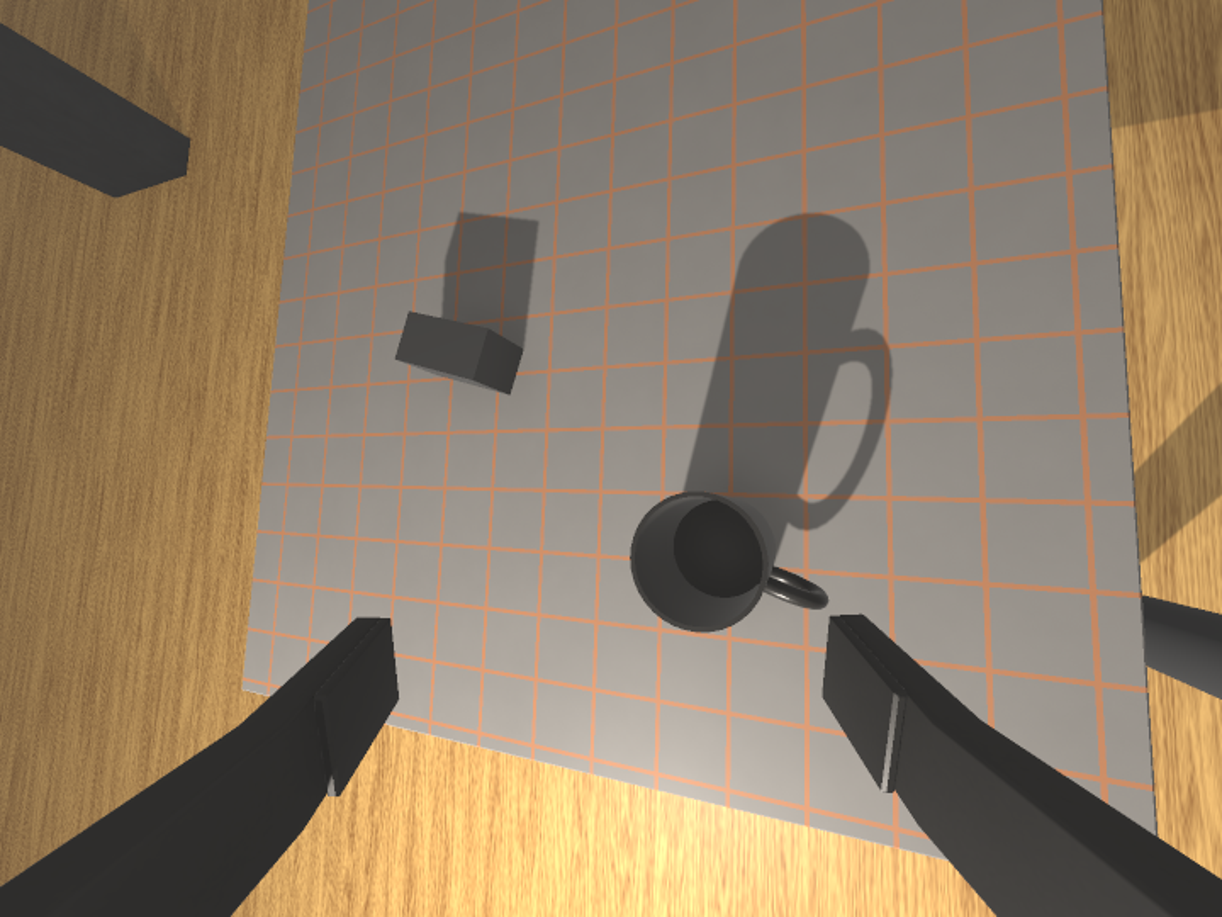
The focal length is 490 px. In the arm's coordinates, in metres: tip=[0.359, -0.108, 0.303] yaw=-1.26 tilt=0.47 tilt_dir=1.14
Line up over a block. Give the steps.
Block: pixel (459, 352)
Spot straight below the gripper: (749, 547)
Offset right in the picture: about -0.229 m
Offset up in the picture: about 0.164 m
Picture right, in the arm's axes = (cos(yaw), sin(yaw)) = (cos(-1.26), sin(-1.26)) = (0.306, -0.952)
Picture up, in the arm's axes = (-sin(yaw), cos(yaw)) = (0.952, 0.306)
Move = offset right * picture right + offset up * picture up = -0.229 * (0.306, -0.952) + 0.164 * (0.952, 0.306) = (0.086, 0.268) m
Goal = tip + move = (0.359, -0.108) + (0.086, 0.268) = (0.445, 0.160) m
Length of the move = sqrt(0.086^2 + 0.268^2) = 0.281 m
Lined up already (within 0.02 m)? 0.281 >= 0.02, so no
